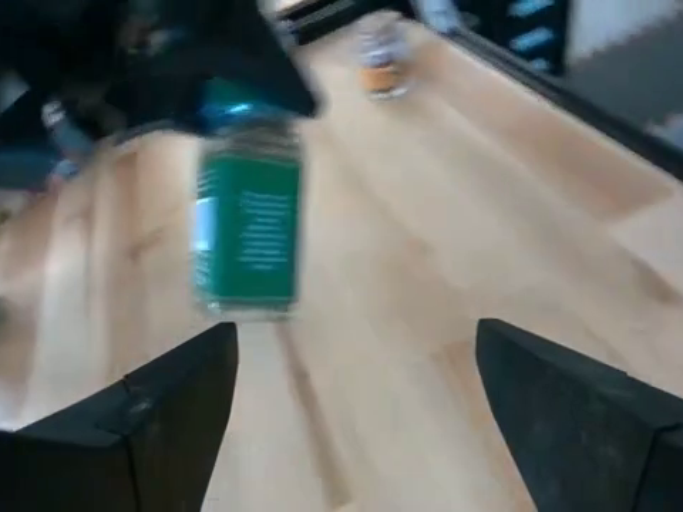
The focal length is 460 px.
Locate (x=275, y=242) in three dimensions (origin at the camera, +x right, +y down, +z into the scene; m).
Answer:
(-0.030, -0.006, 0.205)

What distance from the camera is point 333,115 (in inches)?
16.01

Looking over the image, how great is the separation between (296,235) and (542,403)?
145 millimetres

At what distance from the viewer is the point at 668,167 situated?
0.893 feet

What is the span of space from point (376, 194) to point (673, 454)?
275 mm

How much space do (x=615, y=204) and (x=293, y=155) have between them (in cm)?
18.5

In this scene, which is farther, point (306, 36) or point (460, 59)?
point (306, 36)

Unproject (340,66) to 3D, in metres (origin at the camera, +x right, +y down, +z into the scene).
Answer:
(-0.001, -0.191, 0.465)

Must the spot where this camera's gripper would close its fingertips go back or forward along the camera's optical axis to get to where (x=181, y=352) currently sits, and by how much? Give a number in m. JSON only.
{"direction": "back", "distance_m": 0.026}

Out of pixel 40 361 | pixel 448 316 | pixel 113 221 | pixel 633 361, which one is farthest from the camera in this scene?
pixel 113 221

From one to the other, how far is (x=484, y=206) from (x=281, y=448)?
0.184 m

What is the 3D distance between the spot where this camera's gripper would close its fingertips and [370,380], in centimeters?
13.0

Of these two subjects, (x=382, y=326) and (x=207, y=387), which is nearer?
(x=207, y=387)

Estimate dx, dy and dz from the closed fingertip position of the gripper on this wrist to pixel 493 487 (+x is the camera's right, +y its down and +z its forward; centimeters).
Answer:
(5.8, 7.4, 7.8)

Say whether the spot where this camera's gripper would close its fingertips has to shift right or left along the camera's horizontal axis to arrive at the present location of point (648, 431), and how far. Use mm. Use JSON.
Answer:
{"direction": "right", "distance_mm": 36}

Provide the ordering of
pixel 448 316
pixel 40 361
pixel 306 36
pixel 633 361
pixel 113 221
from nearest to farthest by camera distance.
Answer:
pixel 633 361 < pixel 448 316 < pixel 40 361 < pixel 113 221 < pixel 306 36

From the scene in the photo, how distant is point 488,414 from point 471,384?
0.016 metres

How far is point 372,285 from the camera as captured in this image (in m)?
0.272

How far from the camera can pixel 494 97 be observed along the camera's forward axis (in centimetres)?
36.2

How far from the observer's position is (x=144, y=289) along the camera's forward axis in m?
0.321

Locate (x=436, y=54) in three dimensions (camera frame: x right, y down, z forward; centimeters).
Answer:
(8.6, -18.5, 42.9)

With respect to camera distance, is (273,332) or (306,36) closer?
(273,332)

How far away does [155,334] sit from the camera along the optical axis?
28.9 centimetres

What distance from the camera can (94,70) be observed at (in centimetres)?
17.5

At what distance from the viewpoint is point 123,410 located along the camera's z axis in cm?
6.2

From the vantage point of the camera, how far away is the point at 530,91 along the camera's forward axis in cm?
35.5

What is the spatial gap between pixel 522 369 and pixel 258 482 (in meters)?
0.166
